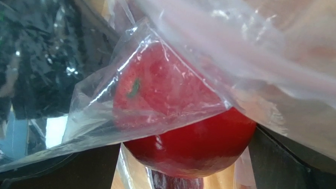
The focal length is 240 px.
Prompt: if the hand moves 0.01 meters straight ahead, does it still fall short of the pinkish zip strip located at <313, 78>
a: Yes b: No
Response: a

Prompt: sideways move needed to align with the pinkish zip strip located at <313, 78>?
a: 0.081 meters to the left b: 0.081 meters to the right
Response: b

